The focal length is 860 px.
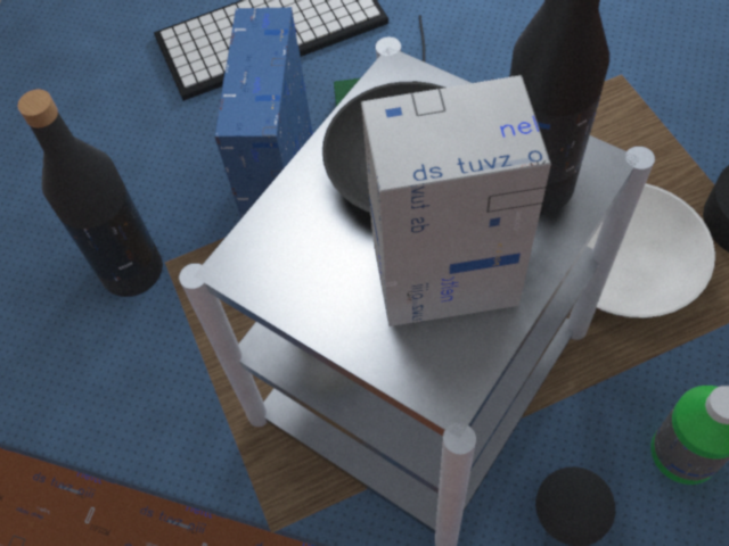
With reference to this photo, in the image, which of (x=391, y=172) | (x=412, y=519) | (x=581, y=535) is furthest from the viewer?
(x=412, y=519)

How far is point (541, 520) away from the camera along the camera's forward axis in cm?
81.0

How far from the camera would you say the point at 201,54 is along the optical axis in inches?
45.72

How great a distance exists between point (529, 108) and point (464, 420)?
0.213 metres

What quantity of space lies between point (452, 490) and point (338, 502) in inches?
9.80

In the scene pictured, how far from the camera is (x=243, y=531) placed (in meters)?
1.572

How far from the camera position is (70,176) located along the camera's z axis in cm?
81.4

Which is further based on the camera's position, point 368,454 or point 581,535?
point 368,454

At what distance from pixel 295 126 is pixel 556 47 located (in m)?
0.456

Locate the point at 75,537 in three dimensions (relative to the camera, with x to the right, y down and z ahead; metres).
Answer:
(-0.537, 0.493, 1.581)

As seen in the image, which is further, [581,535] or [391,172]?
[581,535]

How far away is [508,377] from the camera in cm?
75.1

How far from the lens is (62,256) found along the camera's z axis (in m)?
1.030

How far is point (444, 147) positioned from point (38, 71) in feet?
2.909

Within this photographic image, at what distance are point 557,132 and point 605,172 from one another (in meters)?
0.118

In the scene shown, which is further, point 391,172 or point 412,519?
point 412,519

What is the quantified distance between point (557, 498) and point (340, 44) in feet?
2.210

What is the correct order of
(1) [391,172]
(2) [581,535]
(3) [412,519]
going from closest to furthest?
1. (1) [391,172]
2. (2) [581,535]
3. (3) [412,519]

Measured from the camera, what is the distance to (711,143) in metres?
1.059

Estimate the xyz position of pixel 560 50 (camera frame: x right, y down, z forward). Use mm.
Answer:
(117, -132, 519)

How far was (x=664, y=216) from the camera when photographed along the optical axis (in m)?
0.988

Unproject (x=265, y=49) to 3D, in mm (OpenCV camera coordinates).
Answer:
(-100, -226, 868)

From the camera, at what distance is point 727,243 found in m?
0.976
